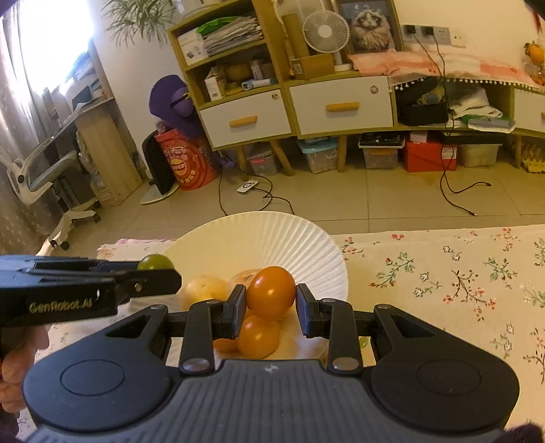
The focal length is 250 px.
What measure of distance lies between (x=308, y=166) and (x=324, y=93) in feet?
1.241

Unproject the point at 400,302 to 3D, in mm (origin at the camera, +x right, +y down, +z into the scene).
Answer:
(113, 62, 194)

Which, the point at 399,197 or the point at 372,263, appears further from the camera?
the point at 399,197

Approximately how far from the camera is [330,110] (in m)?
0.832

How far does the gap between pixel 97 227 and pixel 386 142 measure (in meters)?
1.693

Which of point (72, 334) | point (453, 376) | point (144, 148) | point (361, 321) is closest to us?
point (453, 376)

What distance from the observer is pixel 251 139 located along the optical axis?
1002 mm

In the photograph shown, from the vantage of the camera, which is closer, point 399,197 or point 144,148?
point 399,197

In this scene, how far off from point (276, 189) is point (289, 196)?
8.9 cm

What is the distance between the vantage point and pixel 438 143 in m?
0.775

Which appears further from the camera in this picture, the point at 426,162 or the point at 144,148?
the point at 144,148

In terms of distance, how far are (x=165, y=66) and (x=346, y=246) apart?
55.11 inches

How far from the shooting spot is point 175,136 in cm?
112.7

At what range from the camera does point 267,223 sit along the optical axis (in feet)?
0.912

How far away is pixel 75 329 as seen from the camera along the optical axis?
0.266 meters

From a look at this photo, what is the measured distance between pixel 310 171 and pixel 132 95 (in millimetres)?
1217

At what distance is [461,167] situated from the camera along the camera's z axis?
2.670 feet

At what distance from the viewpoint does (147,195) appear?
1457 millimetres

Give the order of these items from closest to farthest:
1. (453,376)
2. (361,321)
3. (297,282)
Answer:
(453,376) → (361,321) → (297,282)

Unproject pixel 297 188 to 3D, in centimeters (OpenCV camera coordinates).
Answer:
(11.1, -17.4, 102.0)

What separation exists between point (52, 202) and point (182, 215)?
4.382 feet

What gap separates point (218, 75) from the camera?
2.934 ft

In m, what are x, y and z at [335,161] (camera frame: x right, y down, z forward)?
(0.276, -0.300, 1.024)
